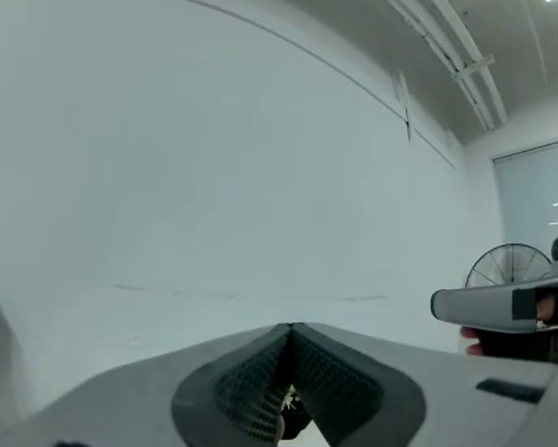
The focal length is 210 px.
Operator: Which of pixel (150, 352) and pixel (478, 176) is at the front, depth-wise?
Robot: pixel (150, 352)
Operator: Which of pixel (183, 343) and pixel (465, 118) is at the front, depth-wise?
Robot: pixel (183, 343)
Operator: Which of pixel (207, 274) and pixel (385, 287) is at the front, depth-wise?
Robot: pixel (207, 274)
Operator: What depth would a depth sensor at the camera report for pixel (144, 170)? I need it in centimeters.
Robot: 50.8
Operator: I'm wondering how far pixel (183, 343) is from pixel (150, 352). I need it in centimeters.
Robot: 9.2
